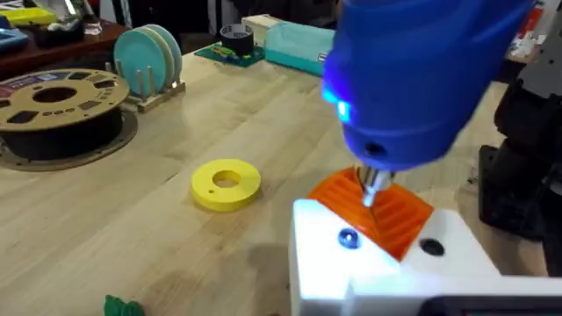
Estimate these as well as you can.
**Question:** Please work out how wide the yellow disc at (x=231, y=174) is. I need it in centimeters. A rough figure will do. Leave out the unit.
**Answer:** 8

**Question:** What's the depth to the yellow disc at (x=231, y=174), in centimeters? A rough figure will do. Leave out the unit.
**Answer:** 43

